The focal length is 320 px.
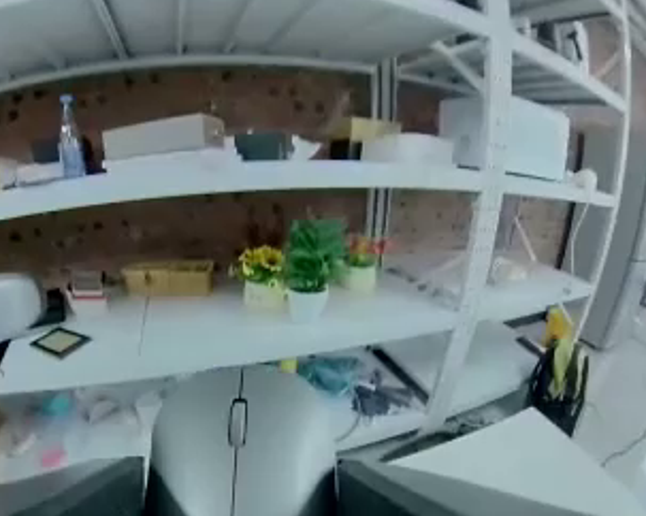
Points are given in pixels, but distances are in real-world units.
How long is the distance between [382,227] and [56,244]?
4.664ft

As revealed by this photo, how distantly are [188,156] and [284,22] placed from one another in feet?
1.85

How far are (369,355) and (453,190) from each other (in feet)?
3.23

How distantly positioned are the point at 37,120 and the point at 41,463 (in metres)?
1.23

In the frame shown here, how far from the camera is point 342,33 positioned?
3.100ft

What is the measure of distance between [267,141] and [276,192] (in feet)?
1.97

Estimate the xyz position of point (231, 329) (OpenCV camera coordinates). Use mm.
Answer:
(-249, 197, 849)

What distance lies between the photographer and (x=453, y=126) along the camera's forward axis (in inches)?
48.14

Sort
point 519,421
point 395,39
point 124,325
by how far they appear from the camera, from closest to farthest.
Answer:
1. point 519,421
2. point 124,325
3. point 395,39

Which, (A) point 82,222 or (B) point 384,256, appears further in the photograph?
(B) point 384,256

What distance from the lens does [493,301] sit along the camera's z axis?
1177mm

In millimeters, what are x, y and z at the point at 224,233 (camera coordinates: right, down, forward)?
(-404, -108, 1312)

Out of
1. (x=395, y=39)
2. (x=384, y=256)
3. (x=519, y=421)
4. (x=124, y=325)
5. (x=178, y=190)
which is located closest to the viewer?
(x=519, y=421)

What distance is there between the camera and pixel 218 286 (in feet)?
3.70

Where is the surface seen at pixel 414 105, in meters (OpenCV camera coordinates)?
(0.449, -0.718, 1.523)

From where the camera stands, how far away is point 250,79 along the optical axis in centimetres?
119.1

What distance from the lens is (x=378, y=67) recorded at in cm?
132.6

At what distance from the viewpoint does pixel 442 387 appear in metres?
1.14

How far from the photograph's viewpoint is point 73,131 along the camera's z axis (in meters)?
0.69

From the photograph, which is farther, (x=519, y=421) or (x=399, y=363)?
(x=399, y=363)

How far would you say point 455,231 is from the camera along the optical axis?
1.88 metres

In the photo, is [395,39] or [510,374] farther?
[510,374]

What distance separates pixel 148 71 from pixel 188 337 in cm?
98.6
